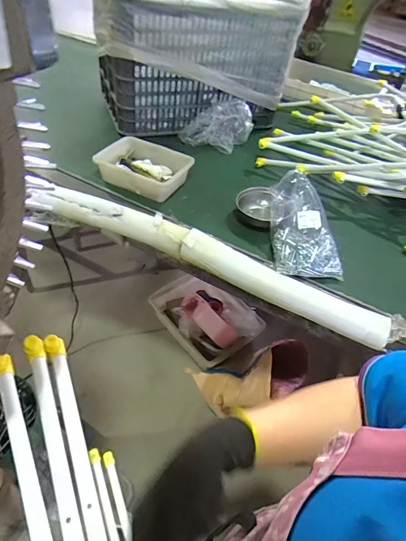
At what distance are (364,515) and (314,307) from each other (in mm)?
603

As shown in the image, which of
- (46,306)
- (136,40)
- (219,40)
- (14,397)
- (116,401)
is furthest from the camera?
(46,306)

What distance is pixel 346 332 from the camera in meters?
0.760

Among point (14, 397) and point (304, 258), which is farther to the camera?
point (304, 258)

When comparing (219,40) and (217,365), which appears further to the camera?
(217,365)

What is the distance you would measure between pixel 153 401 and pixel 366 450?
4.681 feet

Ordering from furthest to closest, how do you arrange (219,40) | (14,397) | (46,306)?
(46,306) → (219,40) → (14,397)

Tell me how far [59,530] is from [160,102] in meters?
1.162

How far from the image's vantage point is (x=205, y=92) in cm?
119.3

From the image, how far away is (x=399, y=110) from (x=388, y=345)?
108.3 centimetres

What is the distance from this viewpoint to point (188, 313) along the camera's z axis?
1662 mm

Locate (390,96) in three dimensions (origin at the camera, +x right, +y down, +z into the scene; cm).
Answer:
(81.7, -76.1, 156.7)

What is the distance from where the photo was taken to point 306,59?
213.4 cm

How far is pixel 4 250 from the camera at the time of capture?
0.764ft

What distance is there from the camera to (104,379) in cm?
151.0

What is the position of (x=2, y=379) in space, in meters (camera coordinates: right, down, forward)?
(-0.229, 0.124, 0.411)

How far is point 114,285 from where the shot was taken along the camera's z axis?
2.125 m

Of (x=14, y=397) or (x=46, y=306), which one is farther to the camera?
(x=46, y=306)

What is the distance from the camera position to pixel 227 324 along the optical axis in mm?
1637

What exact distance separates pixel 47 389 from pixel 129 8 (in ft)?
2.935

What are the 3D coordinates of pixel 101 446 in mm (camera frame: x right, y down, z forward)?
(-380, 659, 1346)

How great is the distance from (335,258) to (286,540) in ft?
2.384

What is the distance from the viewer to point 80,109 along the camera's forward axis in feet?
4.765
